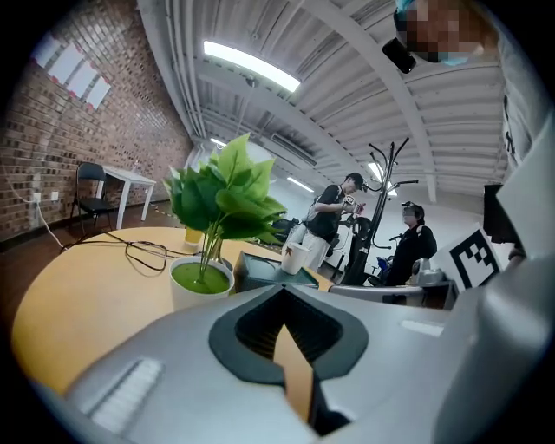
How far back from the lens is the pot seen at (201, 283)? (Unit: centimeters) That's 18.3 centimeters.
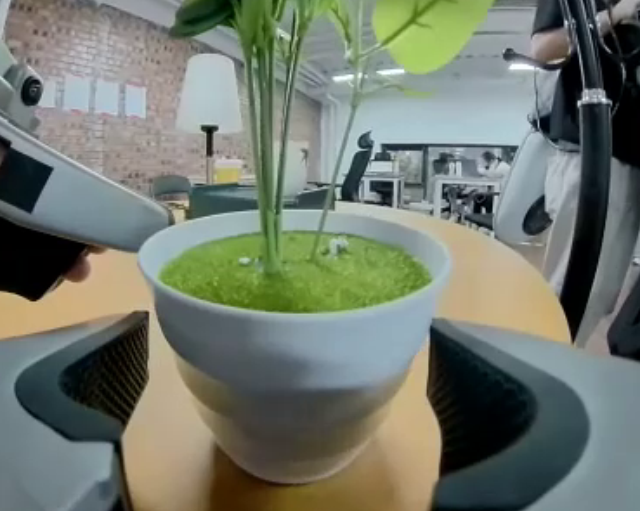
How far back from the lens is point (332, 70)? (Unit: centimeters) That's 401.8 centimeters.
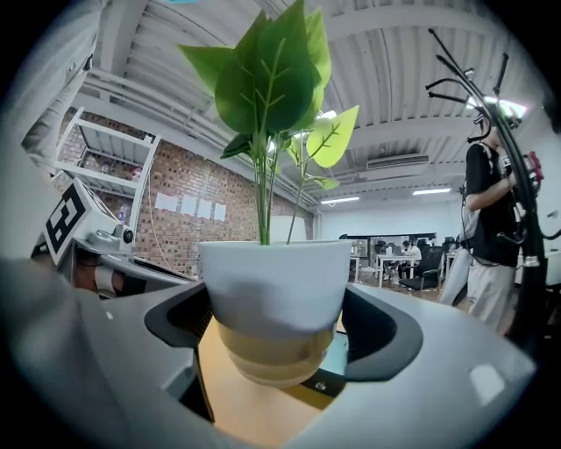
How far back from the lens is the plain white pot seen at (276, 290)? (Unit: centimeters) That's 7.1 centimeters.
